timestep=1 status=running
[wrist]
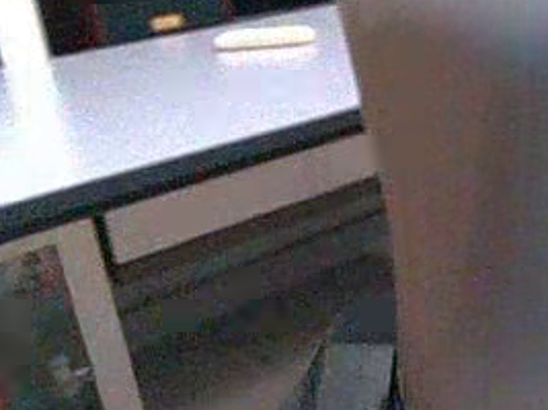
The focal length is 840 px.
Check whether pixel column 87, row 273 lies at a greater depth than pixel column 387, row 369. Yep
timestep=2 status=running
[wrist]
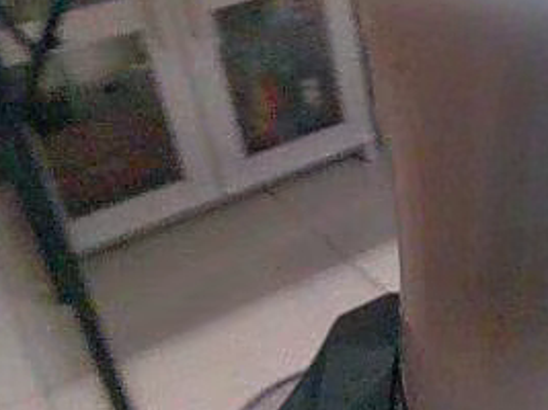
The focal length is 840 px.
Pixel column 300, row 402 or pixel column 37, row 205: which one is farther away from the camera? pixel column 37, row 205
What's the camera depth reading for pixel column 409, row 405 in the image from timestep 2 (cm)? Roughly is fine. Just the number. 7
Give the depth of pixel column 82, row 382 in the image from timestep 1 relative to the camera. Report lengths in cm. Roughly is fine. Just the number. 128
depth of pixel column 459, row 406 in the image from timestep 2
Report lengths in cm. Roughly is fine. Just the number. 6
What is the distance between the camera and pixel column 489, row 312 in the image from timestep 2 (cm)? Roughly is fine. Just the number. 6
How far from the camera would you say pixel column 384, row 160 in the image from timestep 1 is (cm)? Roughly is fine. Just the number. 6
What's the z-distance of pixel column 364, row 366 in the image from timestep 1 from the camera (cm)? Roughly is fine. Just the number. 7
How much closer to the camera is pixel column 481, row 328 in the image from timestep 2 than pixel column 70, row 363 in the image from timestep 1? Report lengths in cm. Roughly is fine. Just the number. 121
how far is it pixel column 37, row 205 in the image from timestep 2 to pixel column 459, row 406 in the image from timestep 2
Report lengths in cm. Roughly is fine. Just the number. 82
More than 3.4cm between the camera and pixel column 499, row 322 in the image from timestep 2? Yep
